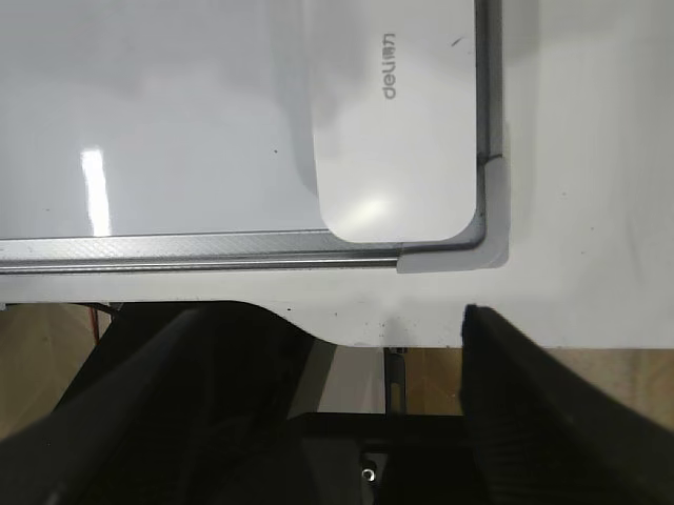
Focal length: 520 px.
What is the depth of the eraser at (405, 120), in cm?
19.3
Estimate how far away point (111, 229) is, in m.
0.256
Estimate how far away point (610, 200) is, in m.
0.231
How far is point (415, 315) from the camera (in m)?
0.256
